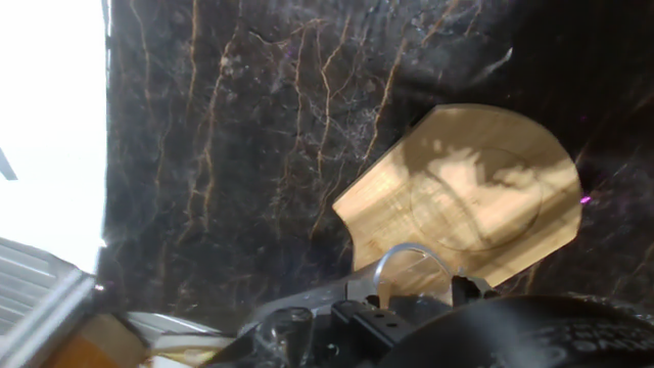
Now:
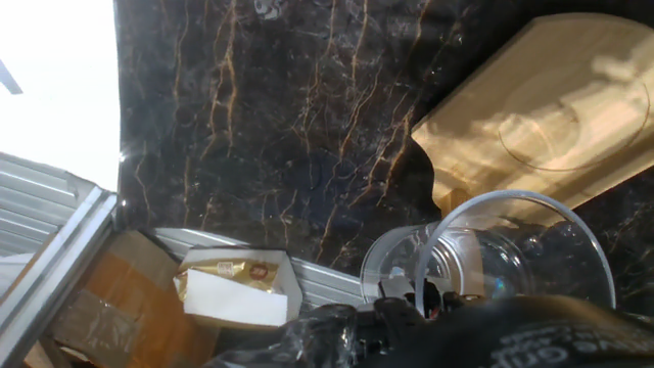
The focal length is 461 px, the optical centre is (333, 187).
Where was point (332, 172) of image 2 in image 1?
[302, 258]
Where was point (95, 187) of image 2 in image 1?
[74, 269]
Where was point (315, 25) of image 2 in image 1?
[284, 124]
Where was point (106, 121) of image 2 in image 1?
[91, 206]
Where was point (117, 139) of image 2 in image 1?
[99, 224]
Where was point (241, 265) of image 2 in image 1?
[209, 353]
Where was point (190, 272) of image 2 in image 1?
[157, 359]
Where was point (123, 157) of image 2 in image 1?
[104, 242]
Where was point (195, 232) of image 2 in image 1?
[167, 317]
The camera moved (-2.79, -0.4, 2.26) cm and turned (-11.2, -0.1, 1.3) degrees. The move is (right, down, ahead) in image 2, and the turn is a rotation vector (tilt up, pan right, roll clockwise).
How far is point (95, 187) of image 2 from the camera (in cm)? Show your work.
Match in image 1: (74, 269)
Lens distortion: small
Without the rotation = (74, 269) rotated by (11.2, 0.1, -1.3) degrees = (80, 184)
Shift in x = 80 − 95 = -15 px
Pixels from centre = 80 − 333 = -253 px
Depth = (focal length × move right − pixels from centre × move ahead) ÷ shift = (461 × (-2.79) − (-253) × 2.26) ÷ (-15) = (-1286.19 − (-571.78)) ÷ (-15) = -714.41 ÷ (-15) = 47.6 cm
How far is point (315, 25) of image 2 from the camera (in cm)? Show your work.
Match in image 1: (284, 124)
Lens distortion: small
Without the rotation = (284, 124) rotated by (11.2, 0.1, -1.3) degrees = (280, 30)
Shift in x = 280 − 315 = -35 px
Pixels from centre = 280 − 333 = -53 px
Depth = (focal length × move right − pixels from centre × move ahead) ÷ shift = (461 × (-2.79) − (-53) × 2.26) ÷ (-35) = (-1286.19 − (-119.78)) ÷ (-35) = -1166.41 ÷ (-35) = 33.3 cm
